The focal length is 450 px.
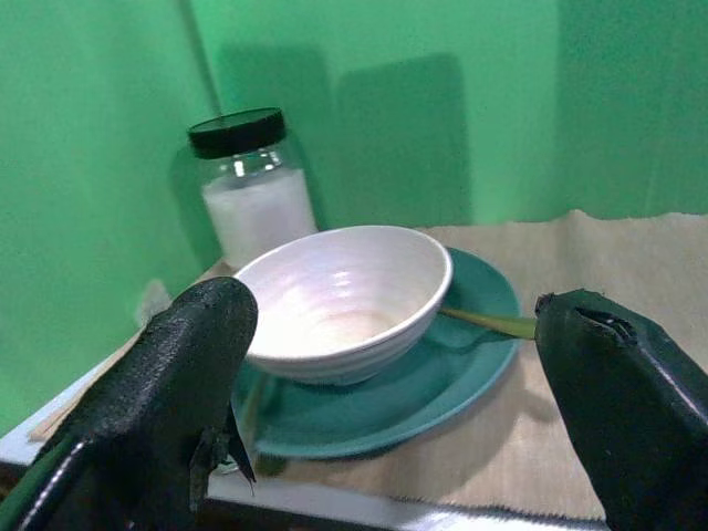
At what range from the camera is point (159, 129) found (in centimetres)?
43.2

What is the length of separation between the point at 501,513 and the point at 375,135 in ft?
1.167

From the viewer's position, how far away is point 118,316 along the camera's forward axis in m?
0.391

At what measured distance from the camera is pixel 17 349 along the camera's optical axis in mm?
325

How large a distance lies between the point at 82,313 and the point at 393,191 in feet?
1.019

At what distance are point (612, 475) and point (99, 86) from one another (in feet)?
1.459

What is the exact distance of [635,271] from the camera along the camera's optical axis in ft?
1.152

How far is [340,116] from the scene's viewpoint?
461mm

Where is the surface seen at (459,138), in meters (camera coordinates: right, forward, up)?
(0.100, 0.439, 0.123)

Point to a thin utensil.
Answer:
[487, 323]

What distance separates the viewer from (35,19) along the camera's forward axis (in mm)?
341

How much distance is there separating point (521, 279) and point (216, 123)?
1.020 feet

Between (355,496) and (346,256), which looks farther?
(346,256)

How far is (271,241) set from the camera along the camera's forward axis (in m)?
0.447

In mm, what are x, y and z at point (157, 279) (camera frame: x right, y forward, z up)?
(-189, 426, -13)

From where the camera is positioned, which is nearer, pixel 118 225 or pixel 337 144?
pixel 118 225

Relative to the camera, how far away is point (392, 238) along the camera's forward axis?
32.9cm

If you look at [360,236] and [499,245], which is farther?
[499,245]
